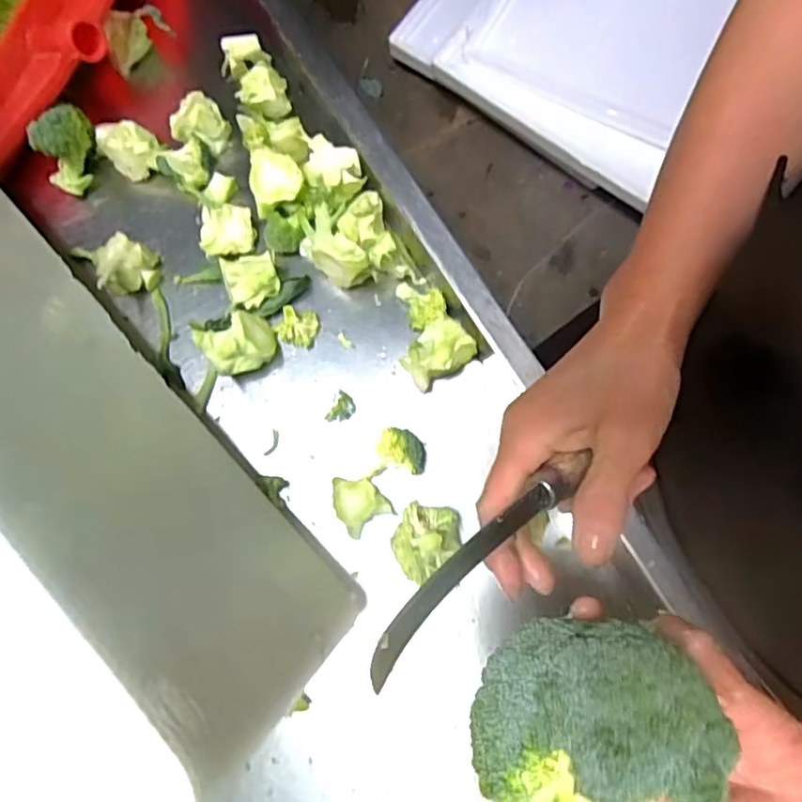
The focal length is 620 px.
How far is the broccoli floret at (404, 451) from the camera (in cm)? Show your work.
Edge pixels: (376, 451), (425, 451)
True size ~ 3.4 cm
Apparent size = 425 - 376 = 49 px
Depth = focal length * true size / apparent size = 620 * 3.4 / 49 = 43.0 cm
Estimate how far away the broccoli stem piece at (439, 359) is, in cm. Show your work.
Edge pixels: (410, 375), (465, 329)
True size ~ 5.2 cm
Apparent size = sqrt((465 - 410)**2 + (375 - 329)**2) = 72 px
Depth = focal length * true size / apparent size = 620 * 5.2 / 72 = 44.8 cm
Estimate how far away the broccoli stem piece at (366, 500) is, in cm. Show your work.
Edge pixels: (339, 477), (358, 539)
True size ~ 4.4 cm
Apparent size = sqrt((358 - 339)**2 + (539 - 477)**2) = 65 px
Depth = focal length * true size / apparent size = 620 * 4.4 / 65 = 42.0 cm
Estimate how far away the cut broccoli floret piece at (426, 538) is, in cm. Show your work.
Edge pixels: (418, 502), (418, 586)
True size ~ 5.3 cm
Apparent size = 586 - 502 = 84 px
Depth = focal length * true size / apparent size = 620 * 5.3 / 84 = 39.1 cm
